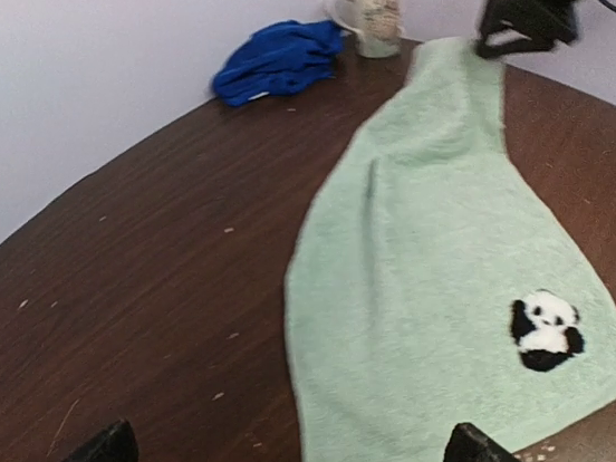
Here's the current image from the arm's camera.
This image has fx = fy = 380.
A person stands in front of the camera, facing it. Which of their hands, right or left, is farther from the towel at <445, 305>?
right
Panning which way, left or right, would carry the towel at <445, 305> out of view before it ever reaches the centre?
left
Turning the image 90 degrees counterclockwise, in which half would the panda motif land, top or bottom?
top
